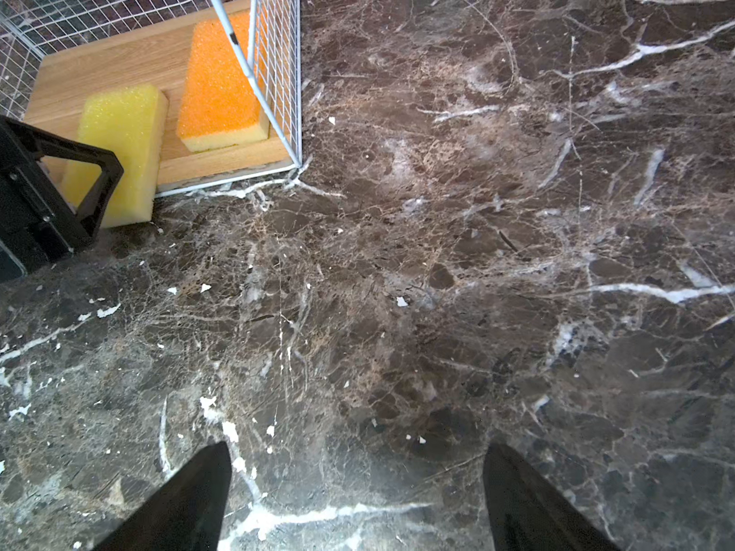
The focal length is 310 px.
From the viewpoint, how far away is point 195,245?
0.805 ft

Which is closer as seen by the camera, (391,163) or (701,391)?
(701,391)

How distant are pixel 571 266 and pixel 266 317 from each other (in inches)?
8.02

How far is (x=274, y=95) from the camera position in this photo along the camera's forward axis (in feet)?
0.720

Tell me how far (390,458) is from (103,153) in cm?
26.7

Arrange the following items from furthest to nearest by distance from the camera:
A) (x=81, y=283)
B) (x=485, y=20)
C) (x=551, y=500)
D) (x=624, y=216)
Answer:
(x=485, y=20)
(x=81, y=283)
(x=624, y=216)
(x=551, y=500)

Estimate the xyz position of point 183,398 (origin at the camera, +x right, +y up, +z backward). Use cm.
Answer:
(-13.0, -8.1, -20.9)

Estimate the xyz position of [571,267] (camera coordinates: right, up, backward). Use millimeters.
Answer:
(127, 4, -201)

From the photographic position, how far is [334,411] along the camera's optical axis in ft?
0.634

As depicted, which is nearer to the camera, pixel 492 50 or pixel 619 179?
pixel 619 179

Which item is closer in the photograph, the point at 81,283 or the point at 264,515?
the point at 264,515

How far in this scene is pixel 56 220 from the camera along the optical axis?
0.535 feet

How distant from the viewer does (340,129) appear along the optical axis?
0.851 feet

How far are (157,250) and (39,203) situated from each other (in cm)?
9.2

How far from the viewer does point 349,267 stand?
0.221m

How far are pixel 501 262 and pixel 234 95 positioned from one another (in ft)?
0.759

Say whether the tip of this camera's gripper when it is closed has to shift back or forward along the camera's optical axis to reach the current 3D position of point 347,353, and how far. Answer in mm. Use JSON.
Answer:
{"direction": "forward", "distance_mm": 111}

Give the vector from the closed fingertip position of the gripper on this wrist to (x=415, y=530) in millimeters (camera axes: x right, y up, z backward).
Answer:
(32, -79, -76)

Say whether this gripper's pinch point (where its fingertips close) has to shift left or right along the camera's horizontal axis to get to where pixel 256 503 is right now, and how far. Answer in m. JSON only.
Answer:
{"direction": "left", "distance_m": 0.063}

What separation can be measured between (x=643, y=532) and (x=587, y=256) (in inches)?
5.45

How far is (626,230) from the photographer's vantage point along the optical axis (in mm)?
203

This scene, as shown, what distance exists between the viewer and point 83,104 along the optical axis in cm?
30.0

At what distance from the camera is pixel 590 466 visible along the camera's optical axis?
0.168m

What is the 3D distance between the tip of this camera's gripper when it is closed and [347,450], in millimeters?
104

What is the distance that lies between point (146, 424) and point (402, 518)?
18.1cm

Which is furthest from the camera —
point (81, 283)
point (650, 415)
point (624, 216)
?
point (81, 283)

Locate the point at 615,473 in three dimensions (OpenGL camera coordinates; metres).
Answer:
(0.130, -0.097, -0.166)
